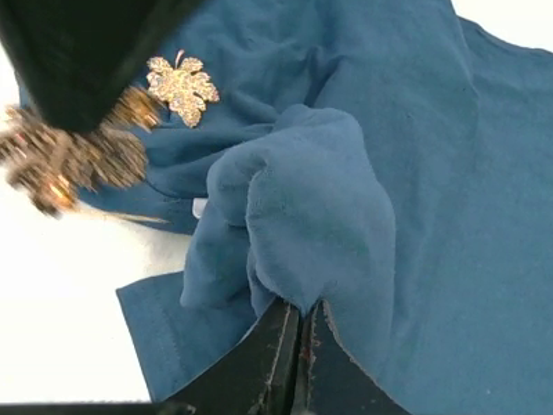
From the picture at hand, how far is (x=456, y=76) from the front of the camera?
1.006 ft

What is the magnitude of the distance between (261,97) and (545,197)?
0.18 metres

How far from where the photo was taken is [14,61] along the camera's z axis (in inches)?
4.02

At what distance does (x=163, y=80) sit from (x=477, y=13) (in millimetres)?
212

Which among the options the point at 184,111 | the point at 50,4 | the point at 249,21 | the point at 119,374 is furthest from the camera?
the point at 249,21

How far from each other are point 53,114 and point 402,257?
213mm

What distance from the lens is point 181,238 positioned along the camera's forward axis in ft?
0.93

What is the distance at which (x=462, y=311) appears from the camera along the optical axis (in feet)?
0.97

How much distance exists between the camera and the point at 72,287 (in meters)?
0.27

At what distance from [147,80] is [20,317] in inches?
5.30

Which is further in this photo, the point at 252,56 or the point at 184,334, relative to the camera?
the point at 252,56

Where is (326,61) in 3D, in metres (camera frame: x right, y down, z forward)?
(0.029, -0.081, 0.307)

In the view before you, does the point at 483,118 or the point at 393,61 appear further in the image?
the point at 483,118

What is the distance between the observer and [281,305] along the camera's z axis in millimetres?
132

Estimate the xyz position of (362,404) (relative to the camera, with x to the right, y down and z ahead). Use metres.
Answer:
(0.012, 0.028, 0.075)

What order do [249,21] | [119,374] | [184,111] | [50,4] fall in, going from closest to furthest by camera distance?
[50,4] < [119,374] < [184,111] < [249,21]

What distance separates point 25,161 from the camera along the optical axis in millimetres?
126

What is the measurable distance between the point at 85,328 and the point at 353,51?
20.0cm

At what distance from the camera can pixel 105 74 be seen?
11.0 centimetres

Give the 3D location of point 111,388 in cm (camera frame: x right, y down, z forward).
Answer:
(-7.8, 8.5, 25.7)

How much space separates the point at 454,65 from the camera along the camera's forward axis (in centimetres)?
30.6

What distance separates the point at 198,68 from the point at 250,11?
0.05 m

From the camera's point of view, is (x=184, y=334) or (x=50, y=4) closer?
(x=50, y=4)
